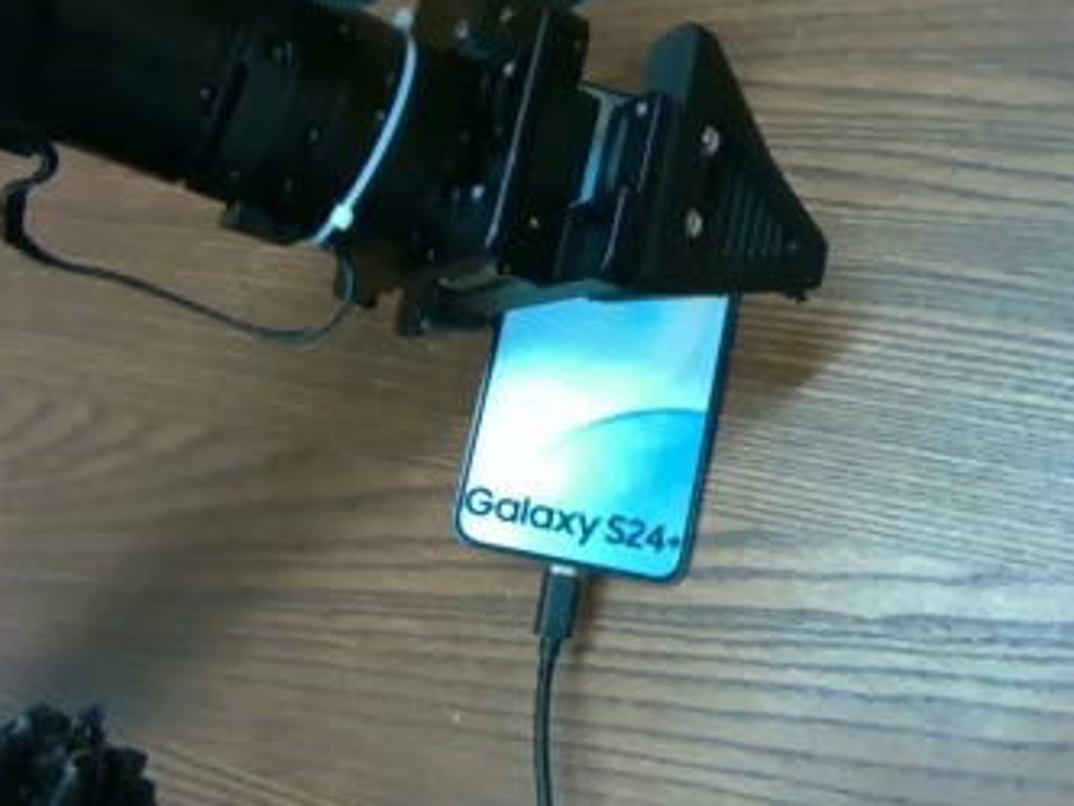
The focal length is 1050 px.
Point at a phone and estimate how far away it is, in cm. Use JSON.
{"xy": [609, 370], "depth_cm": 34.9}
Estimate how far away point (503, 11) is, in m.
0.277
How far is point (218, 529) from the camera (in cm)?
41.1
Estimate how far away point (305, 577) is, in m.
0.392
